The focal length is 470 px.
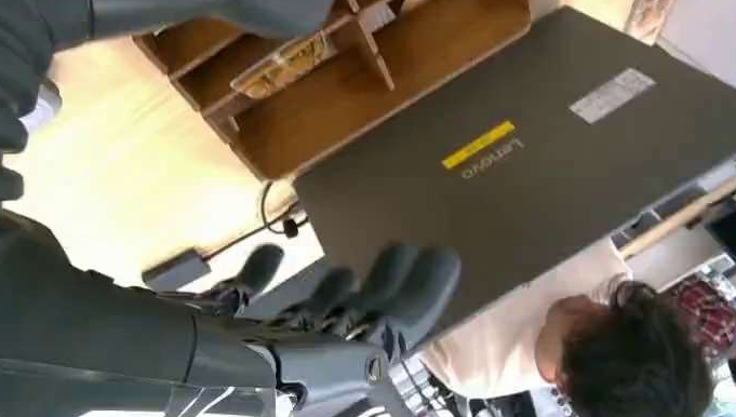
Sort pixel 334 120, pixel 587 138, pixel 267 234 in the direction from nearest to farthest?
pixel 334 120 → pixel 587 138 → pixel 267 234

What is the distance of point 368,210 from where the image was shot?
47.1 centimetres

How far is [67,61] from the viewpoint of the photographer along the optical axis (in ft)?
0.96

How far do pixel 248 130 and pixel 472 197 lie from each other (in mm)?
219

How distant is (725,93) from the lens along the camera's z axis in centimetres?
39.7

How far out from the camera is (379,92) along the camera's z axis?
299 mm

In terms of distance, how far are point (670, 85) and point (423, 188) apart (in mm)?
231

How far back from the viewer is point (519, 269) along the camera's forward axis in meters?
0.37

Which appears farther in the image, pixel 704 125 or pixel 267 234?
pixel 267 234

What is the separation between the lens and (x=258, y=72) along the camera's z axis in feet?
0.85

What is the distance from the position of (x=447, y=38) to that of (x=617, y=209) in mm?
190

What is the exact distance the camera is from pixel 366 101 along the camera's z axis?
299mm

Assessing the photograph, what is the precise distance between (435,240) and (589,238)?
4.82 inches

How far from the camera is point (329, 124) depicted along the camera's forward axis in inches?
11.70

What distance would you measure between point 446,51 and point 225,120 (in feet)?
0.48

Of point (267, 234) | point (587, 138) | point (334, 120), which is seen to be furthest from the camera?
point (267, 234)

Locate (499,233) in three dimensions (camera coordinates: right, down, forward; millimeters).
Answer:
(109, 21, 398)

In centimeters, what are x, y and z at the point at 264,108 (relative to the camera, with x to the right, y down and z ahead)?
(-6.9, -6.6, 30.8)

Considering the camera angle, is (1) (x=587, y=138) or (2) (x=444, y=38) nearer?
(2) (x=444, y=38)

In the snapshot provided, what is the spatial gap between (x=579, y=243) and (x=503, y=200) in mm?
75

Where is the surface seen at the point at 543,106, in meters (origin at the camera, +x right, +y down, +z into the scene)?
(0.168, -0.099, 0.462)

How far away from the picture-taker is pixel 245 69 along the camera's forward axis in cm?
25.4

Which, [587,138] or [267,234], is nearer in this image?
[587,138]
